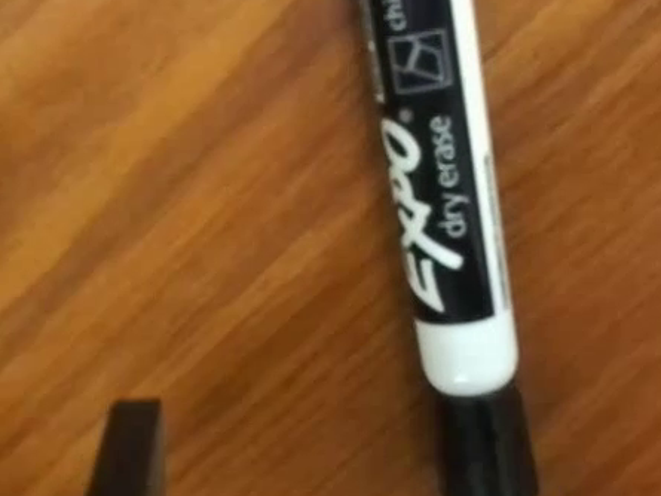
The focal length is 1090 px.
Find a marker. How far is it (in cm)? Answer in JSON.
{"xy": [431, 128], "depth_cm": 18.7}
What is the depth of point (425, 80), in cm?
18.4
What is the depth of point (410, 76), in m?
0.185
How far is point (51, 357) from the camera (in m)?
0.206
